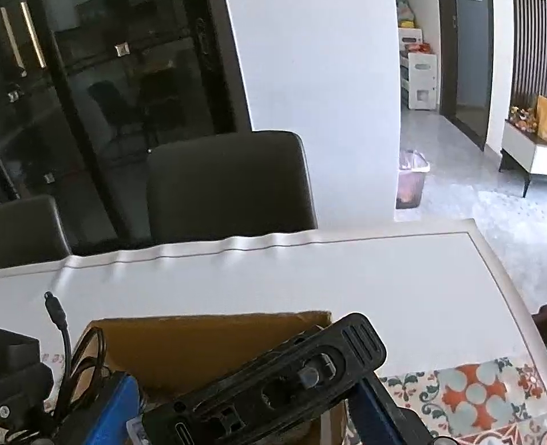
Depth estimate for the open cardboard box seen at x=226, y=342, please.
11.9 in.

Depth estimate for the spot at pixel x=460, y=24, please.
104.5 in.

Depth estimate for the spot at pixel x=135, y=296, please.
21.3 in.

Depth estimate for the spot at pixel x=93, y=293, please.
22.0 in.

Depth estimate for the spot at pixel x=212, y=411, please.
3.7 in.

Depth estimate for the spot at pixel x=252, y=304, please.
19.7 in.

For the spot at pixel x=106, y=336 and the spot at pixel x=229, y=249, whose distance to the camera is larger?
The spot at pixel x=229, y=249.

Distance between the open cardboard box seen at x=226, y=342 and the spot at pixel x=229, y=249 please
12.3 in.

